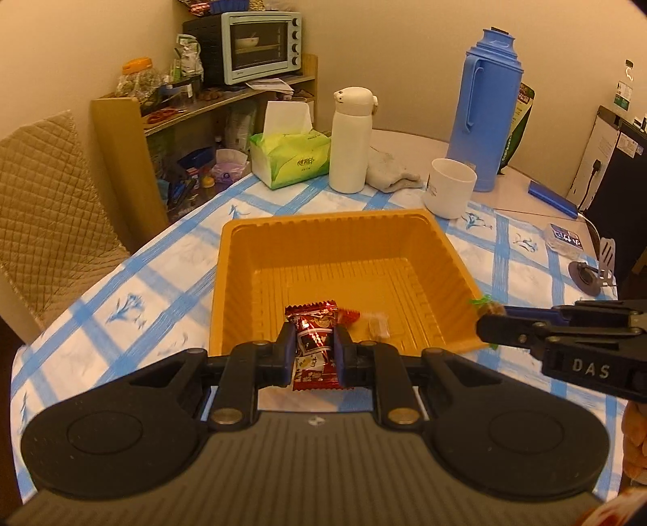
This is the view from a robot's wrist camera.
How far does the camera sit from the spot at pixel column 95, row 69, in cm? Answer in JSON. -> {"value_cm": 70.3}
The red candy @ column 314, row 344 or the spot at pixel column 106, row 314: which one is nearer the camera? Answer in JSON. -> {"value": "red candy @ column 314, row 344"}
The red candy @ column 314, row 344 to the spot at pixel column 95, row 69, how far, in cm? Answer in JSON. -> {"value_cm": 120.0}
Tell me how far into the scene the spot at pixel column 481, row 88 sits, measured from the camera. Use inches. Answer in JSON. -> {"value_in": 17.7}
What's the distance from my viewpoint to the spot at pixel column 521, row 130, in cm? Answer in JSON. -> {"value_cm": 56.2}
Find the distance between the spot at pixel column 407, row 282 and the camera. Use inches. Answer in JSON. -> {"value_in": 15.2}
